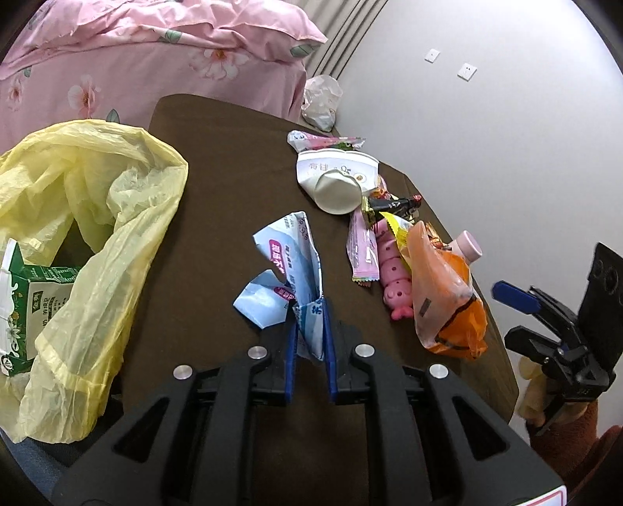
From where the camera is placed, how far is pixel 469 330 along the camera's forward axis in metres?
0.146

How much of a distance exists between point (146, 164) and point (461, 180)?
1021 mm

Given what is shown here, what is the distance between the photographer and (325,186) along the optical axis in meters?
0.235

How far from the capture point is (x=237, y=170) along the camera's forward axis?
0.715ft

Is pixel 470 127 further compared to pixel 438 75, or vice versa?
pixel 438 75

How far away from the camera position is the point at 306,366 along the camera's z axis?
0.461 ft

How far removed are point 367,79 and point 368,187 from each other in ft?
5.739

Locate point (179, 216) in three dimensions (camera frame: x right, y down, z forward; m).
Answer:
(-0.094, -0.026, 0.151)

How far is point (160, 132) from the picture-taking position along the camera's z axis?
0.639 feet

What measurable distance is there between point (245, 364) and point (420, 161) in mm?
1196

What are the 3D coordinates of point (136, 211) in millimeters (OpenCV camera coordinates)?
(-118, -27, 128)

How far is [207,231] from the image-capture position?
157mm

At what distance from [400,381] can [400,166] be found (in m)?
1.267

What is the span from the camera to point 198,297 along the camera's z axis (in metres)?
0.128

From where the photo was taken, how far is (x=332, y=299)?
0.615ft

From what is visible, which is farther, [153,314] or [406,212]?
[406,212]

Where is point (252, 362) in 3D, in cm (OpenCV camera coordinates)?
(-2.0, 3.7, 7.2)

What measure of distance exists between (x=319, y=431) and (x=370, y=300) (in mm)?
124

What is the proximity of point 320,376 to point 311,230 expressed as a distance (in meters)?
0.130

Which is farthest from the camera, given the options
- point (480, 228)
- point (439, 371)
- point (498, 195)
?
point (480, 228)

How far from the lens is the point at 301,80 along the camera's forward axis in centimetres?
41.9

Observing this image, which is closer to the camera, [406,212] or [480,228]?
[406,212]

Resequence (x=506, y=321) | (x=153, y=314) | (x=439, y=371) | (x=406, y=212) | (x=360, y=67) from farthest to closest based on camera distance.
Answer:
(x=360, y=67), (x=506, y=321), (x=406, y=212), (x=153, y=314), (x=439, y=371)
